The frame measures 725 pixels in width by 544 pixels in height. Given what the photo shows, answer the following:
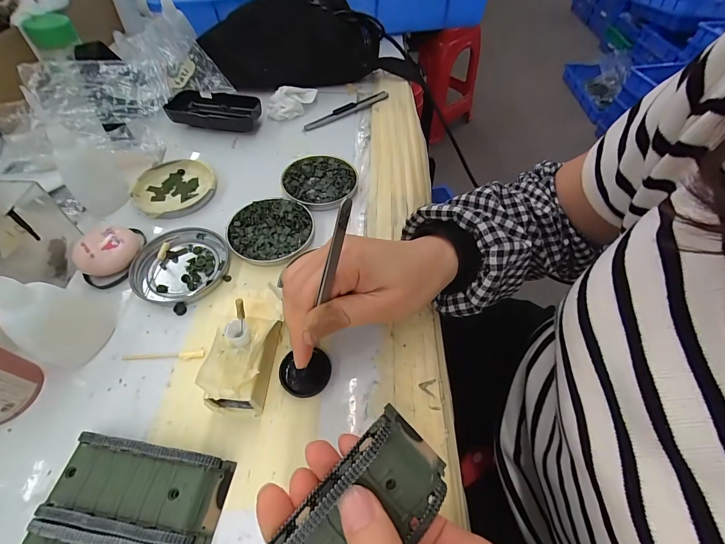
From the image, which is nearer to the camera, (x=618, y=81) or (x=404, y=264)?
(x=404, y=264)

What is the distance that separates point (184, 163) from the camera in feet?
1.226

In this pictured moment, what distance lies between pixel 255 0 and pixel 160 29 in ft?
0.434

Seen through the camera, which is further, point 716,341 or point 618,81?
point 618,81

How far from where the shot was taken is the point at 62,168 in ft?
0.981

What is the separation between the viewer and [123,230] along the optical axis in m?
0.305

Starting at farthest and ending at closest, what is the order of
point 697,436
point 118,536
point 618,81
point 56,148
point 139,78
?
point 618,81 → point 139,78 → point 56,148 → point 118,536 → point 697,436

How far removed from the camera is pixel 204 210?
0.344m

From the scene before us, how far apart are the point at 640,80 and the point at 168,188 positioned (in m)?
2.117

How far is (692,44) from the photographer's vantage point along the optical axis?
1653mm

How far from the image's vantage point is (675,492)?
15.5 cm

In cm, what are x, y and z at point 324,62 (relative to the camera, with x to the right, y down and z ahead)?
(-6.1, -33.6, 54.7)

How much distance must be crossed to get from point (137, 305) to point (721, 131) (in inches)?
15.57

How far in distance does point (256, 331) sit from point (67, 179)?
242 mm

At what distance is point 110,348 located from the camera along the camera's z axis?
0.258 metres

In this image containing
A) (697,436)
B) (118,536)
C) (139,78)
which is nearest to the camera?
(697,436)

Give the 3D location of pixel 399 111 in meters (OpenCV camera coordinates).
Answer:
(0.048, -0.211, 0.447)

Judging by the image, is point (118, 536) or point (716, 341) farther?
point (118, 536)

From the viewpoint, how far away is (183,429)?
225 mm

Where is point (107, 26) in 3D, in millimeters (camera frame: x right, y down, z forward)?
(-417, -402, 558)

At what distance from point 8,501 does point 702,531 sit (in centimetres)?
36.1

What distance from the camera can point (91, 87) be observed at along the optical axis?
403 mm

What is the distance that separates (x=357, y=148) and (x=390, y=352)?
25.8cm
